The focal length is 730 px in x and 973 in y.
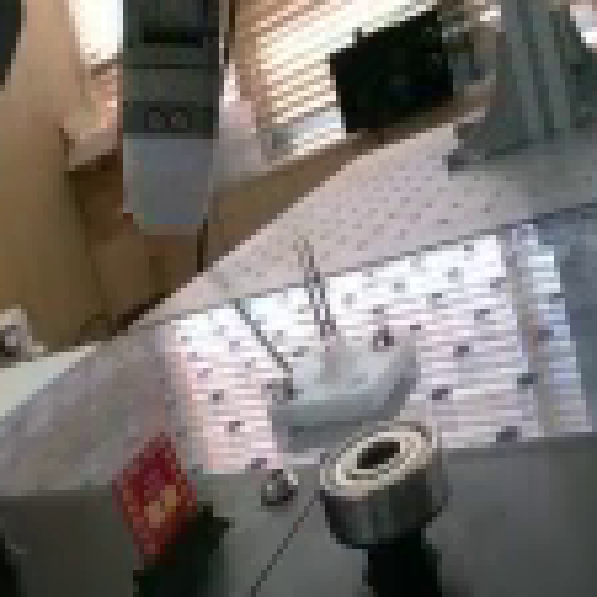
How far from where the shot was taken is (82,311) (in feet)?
11.180

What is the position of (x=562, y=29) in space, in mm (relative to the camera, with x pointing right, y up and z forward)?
(174, 135, 481)

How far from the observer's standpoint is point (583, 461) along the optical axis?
0.487 feet

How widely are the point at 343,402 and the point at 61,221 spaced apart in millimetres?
3334

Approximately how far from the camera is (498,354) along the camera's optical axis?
0.226 meters

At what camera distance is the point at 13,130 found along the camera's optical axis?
317.0 centimetres

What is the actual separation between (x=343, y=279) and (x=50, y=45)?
3.432 meters

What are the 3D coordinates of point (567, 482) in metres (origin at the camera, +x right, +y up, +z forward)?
(0.051, -0.026, 0.145)

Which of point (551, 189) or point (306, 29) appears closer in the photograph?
point (551, 189)

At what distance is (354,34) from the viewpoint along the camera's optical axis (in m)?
2.814

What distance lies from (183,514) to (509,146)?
0.396 meters

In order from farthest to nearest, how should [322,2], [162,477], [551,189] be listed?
[322,2], [551,189], [162,477]

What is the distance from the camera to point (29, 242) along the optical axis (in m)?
3.165

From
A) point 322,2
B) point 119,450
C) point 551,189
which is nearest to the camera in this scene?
point 119,450

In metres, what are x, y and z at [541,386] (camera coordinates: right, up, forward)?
(0.063, -0.017, 0.197)

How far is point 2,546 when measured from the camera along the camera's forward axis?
0.683ft

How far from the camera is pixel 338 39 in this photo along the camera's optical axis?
2946mm

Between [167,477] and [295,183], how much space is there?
2.882 metres

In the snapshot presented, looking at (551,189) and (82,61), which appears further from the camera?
(82,61)

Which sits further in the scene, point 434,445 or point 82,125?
point 82,125

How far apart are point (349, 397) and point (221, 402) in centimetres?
7.7

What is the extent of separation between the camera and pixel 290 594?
148 mm

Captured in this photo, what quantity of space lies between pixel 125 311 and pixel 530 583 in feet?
11.505
